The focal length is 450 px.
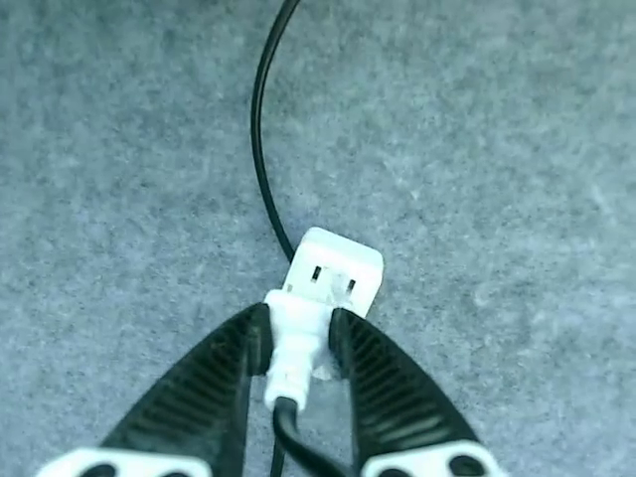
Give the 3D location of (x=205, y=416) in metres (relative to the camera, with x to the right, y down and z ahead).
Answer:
(-0.024, 0.035, 0.087)

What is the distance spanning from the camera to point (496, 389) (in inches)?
6.70

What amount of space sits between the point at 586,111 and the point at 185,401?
14.3 centimetres

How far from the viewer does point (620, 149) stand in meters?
0.144

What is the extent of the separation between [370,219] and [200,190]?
65mm

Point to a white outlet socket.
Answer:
[337, 271]

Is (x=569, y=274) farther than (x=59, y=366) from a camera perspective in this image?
No

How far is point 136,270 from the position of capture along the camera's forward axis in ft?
0.602

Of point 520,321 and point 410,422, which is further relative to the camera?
point 520,321

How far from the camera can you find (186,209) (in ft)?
0.568

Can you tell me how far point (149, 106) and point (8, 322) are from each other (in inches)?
4.77

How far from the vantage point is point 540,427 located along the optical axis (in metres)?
0.171

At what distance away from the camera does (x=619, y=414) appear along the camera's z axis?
0.165m

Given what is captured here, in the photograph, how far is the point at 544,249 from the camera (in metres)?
0.155

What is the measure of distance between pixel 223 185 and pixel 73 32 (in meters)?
0.077

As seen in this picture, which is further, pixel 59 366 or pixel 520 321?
pixel 59 366

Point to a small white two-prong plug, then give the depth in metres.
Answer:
[293, 348], 0.121 metres

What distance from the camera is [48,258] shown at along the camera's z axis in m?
0.189

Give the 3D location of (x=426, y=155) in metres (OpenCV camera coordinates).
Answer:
(0.033, -0.029, 0.154)
